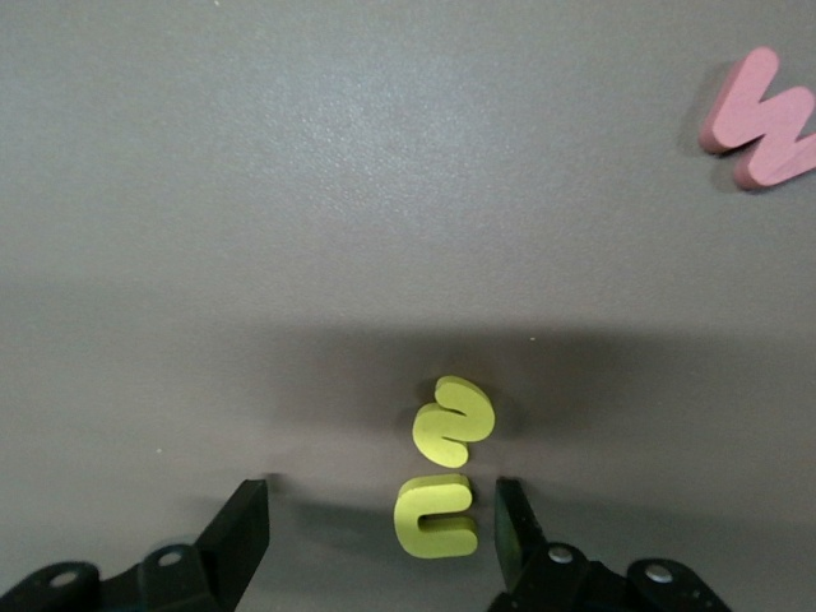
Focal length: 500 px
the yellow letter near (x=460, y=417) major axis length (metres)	0.026
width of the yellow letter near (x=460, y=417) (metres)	0.018
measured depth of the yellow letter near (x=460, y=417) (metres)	0.143
